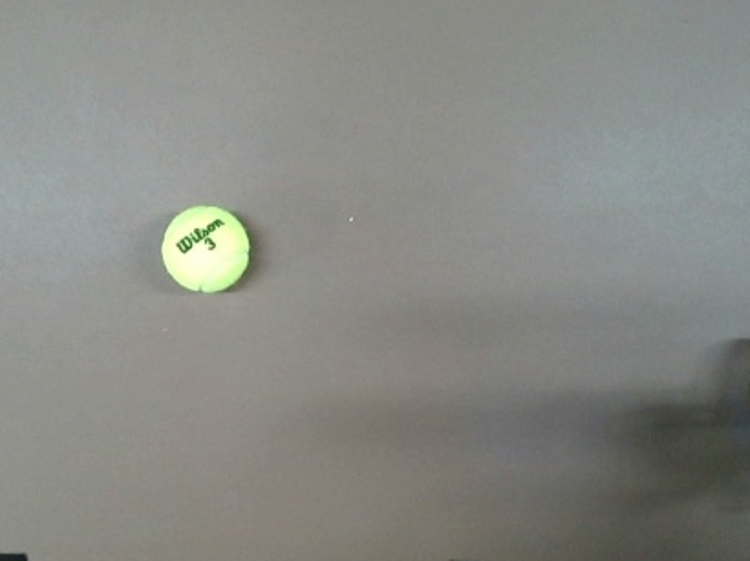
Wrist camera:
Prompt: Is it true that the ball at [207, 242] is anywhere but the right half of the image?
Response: Yes.

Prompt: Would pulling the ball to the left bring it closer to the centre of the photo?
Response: No.

